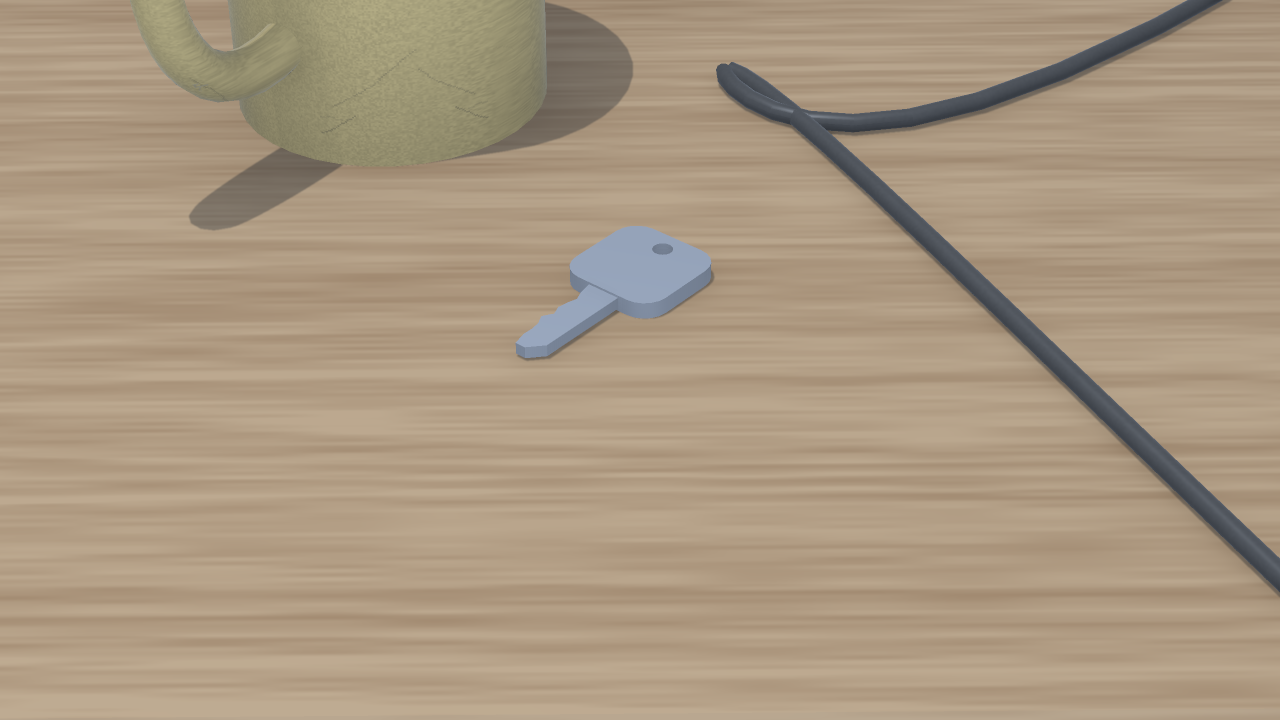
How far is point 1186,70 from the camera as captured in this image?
1.686 ft

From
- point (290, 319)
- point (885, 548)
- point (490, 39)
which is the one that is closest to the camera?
point (885, 548)

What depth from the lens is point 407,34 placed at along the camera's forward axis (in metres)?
0.465

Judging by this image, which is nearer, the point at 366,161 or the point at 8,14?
the point at 366,161

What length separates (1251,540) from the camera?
378 millimetres

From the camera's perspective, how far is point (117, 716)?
35.1 centimetres

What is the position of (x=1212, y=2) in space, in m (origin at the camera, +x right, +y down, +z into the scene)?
(0.130, -0.081, 0.536)

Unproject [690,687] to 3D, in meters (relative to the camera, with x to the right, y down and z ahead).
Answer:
(0.008, 0.050, 0.356)

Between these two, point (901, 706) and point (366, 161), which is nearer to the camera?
point (901, 706)

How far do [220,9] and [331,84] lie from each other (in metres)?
0.079

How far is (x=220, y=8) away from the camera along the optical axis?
1.767ft

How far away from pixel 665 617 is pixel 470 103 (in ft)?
0.488

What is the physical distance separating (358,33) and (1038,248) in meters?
0.139

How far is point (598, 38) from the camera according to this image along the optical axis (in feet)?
1.727

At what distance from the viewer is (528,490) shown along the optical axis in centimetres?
39.5

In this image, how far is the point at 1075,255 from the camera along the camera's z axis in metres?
0.454

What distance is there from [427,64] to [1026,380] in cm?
13.7
